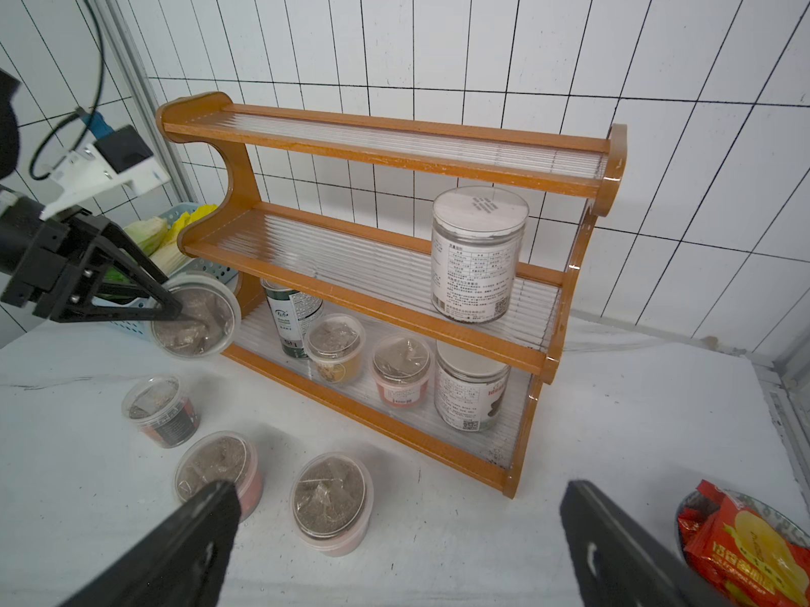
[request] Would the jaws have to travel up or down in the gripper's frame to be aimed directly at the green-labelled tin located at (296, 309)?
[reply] down
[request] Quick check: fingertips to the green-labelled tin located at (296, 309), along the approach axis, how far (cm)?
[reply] 33.0 cm
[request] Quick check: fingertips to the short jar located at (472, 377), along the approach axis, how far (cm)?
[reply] 21.9 cm
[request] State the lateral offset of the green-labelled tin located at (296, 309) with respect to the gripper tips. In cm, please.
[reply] 13.7 cm to the left
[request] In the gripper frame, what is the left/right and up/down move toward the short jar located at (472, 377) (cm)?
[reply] 7.2 cm to the right / 13.0 cm down
